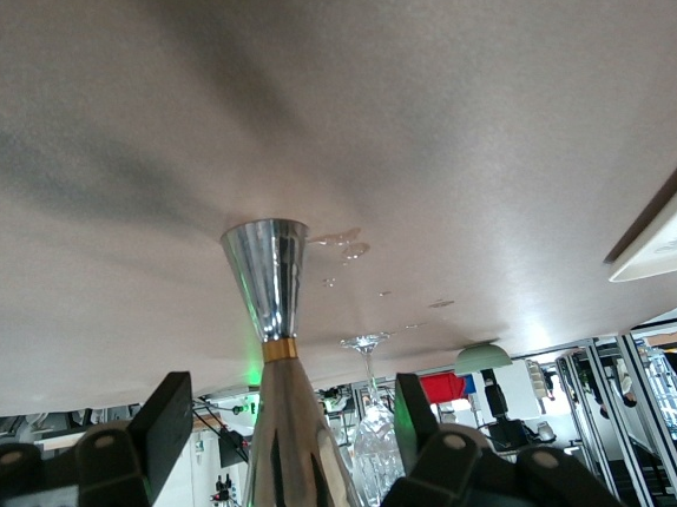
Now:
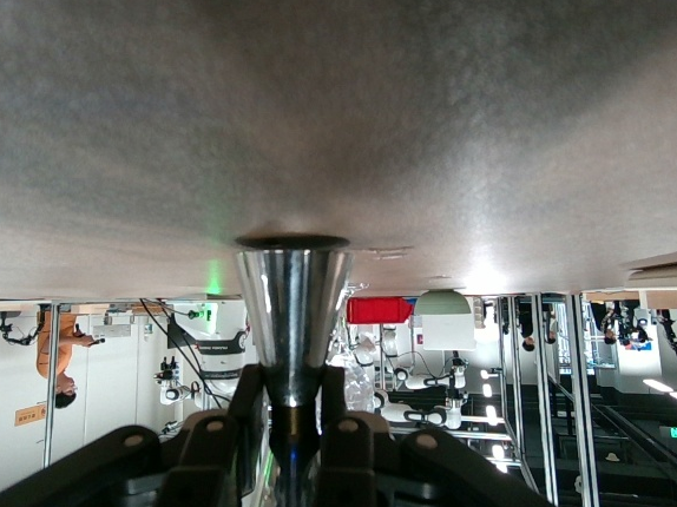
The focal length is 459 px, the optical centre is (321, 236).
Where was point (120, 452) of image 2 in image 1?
on the gripper
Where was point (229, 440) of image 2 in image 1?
on the gripper
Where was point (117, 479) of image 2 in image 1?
on the gripper
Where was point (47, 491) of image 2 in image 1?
on the gripper
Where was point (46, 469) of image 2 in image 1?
on the gripper
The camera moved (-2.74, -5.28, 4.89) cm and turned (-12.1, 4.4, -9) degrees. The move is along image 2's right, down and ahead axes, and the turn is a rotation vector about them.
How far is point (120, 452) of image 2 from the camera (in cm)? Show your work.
Same point in image 1: it moves with the camera, so can't triangulate
Estimated depth ≈ 10.6 cm
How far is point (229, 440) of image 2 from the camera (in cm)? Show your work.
Same point in image 1: it moves with the camera, so can't triangulate
Estimated depth ≈ 11.3 cm
